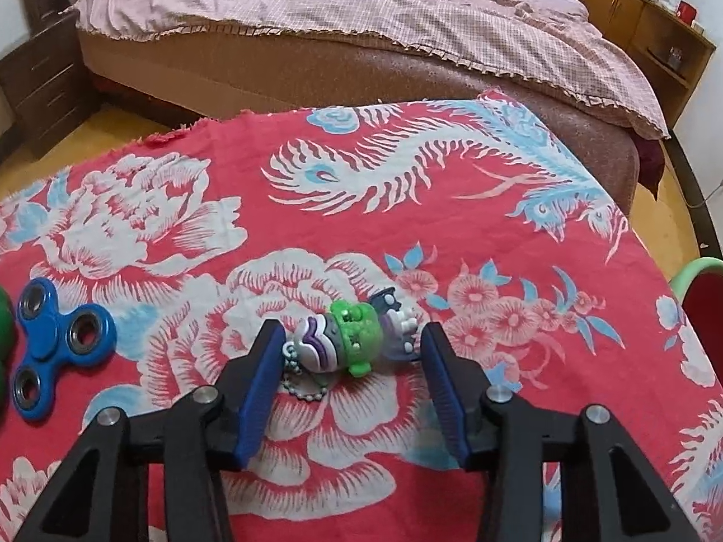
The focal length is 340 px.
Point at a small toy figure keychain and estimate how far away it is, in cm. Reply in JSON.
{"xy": [340, 339], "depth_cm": 11.2}
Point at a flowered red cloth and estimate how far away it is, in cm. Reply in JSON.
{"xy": [210, 230], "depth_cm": 15.5}
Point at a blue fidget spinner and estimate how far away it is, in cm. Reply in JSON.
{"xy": [79, 339], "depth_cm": 10.9}
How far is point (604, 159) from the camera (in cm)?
48.9
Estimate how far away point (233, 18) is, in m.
0.634
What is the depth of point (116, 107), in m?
1.163
